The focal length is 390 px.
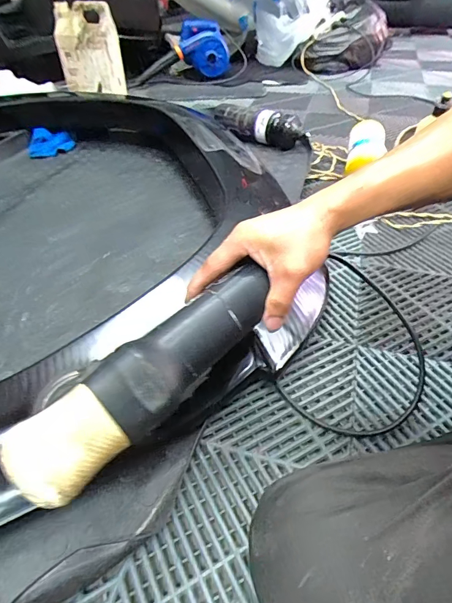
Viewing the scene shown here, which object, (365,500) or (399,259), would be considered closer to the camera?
(365,500)

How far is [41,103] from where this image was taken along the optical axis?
1073 mm

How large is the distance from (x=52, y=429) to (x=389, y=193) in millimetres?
335

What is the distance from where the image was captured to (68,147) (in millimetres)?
1057

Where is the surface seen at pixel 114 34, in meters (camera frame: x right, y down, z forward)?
(-0.339, -0.809, 1.181)

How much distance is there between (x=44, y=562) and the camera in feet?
1.19

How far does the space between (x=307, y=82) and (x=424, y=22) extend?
105.8cm

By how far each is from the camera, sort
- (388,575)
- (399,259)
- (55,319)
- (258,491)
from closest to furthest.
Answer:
(388,575) → (258,491) → (55,319) → (399,259)

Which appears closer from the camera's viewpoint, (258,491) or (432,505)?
(432,505)

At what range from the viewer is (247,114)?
1009mm

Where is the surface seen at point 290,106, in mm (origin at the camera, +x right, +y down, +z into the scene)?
(216, -659, 1315)

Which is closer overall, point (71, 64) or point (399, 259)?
point (399, 259)

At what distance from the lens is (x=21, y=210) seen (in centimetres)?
82.4

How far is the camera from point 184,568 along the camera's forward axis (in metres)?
0.37

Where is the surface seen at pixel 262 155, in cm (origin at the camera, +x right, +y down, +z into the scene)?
(9.0, -36.2, 96.4)

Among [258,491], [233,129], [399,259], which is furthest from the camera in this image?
[233,129]

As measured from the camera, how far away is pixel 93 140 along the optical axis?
3.532 ft

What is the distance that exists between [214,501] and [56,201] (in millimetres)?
709

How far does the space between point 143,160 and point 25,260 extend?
450 mm

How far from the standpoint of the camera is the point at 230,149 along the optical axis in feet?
3.15

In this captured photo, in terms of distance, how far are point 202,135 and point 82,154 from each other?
32.7cm

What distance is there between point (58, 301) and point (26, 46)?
1.34 meters

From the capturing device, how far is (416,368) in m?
0.53
